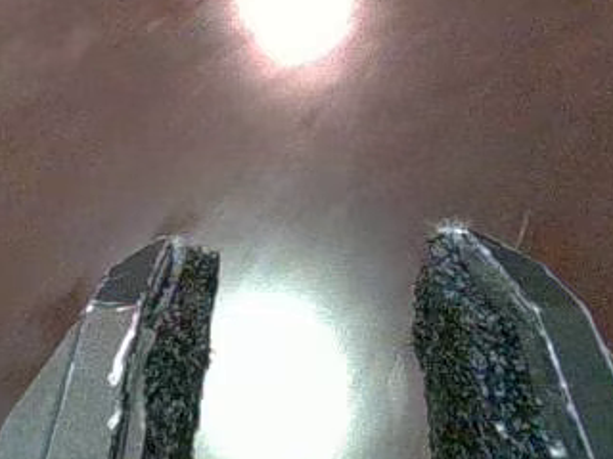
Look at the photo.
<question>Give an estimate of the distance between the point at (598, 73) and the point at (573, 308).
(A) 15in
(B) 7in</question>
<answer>B</answer>
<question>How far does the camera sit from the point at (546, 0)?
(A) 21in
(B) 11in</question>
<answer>B</answer>
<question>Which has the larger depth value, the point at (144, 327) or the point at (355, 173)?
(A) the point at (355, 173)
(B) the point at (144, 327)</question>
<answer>A</answer>
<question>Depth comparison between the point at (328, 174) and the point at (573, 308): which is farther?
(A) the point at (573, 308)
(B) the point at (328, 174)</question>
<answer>B</answer>
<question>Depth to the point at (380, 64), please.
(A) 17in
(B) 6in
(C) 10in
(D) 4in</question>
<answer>C</answer>
